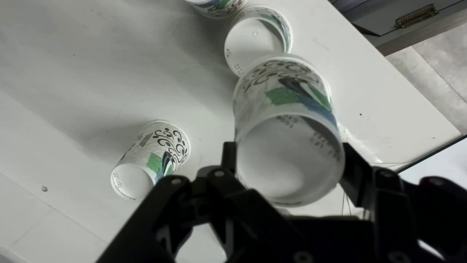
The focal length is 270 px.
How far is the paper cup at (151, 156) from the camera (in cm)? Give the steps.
Real size ≈ 12.9 cm
Opposite edges: (116, 192), (179, 129)
Size in pixels = sqrt((179 - 116)^2 + (192 - 129)^2) = 89 px
Depth = focal length * real size / size in pixels = 270 * 12.9 / 89 = 39.1 cm
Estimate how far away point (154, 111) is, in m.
0.421
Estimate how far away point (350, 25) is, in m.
0.343
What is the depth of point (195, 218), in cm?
11.7
